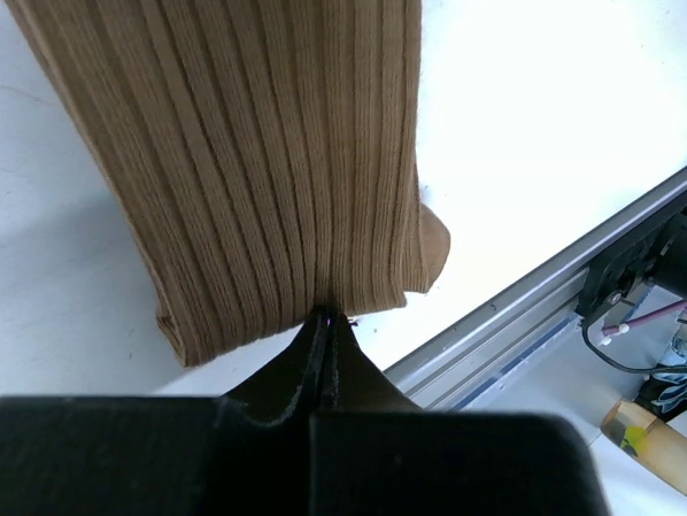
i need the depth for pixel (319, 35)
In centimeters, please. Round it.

About 10cm.

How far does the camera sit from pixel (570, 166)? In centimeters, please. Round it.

It's roughly 22cm from the lens.

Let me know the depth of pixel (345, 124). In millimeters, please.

Around 116mm.

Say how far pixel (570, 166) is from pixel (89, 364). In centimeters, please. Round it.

The distance is about 22cm.

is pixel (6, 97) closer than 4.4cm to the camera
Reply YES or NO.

NO

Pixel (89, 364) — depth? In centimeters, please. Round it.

Roughly 12cm.

